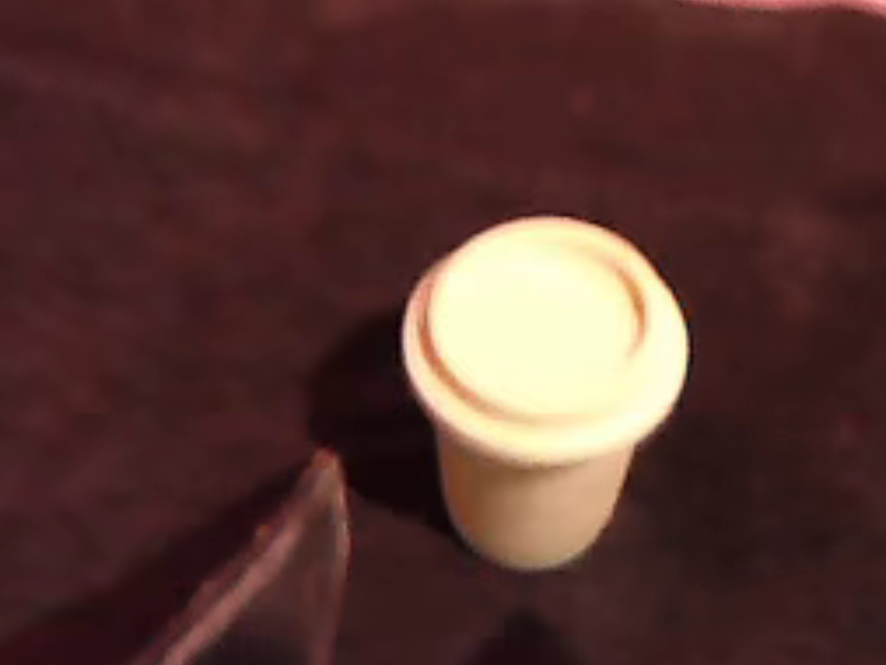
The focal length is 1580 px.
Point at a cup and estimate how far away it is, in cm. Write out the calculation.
Pixel: (541, 327)
Edge pixels: (509, 222), (600, 534)
Apparent size = √((600 - 509)² + (534 - 222)²) = 325 px
Physical size ≈ 4.5 cm
Distance = focal length × physical size / apparent size = 1580 × 4.5 / 325 = 21.9 cm
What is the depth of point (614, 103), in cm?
28.5
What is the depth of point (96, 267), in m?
0.246
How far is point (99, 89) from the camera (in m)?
0.272
